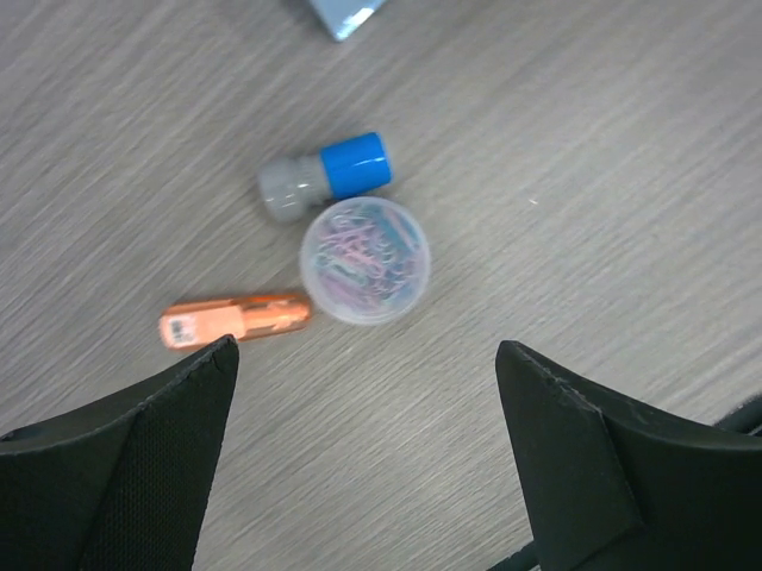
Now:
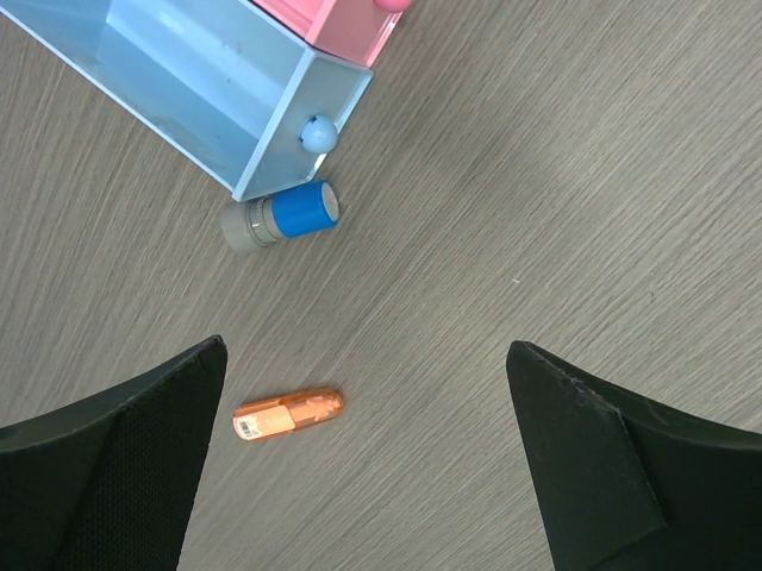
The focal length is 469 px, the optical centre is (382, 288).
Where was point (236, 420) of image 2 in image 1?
[165, 320]
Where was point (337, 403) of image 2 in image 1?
[305, 313]
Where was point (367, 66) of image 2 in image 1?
out of view
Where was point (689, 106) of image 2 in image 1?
[723, 62]
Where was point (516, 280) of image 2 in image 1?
[533, 200]
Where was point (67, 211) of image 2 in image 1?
out of view
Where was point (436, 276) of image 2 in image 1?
[453, 182]
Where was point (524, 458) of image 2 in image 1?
[498, 398]
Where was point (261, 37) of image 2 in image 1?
out of view
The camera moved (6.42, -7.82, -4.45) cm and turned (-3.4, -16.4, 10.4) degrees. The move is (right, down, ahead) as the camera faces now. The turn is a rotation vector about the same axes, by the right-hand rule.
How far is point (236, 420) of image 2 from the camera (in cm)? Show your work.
Match in image 1: (165, 320)
Lens distortion: small
With the camera's turn undone = (165, 320) rotated by (3.4, 16.4, -10.4) degrees = (318, 314)
Disparity in y = 314 - 420 = -106 px
Pixels from centre = 314 - 288 = 26 px
Depth = (focal length * move down - pixels from centre * move ahead) / disparity = (469 * (-7.82) - 26 * (-4.45)) / (-106) = (-3667.58 - (-115.7)) / (-106) = -3551.88 / (-106) = 33.5 cm
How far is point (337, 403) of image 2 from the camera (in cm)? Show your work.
Match in image 1: (305, 313)
Lens distortion: small
With the camera's turn undone = (305, 313) rotated by (3.4, 16.4, -10.4) degrees = (443, 286)
Disparity in y = 286 - 403 = -117 px
Pixels from centre = 286 - 288 = -2 px
Depth = (focal length * move down - pixels from centre * move ahead) / disparity = (469 * (-7.82) - (-2) * (-4.45)) / (-117) = (-3667.58 - 8.9) / (-117) = -3676.48 / (-117) = 31.4 cm
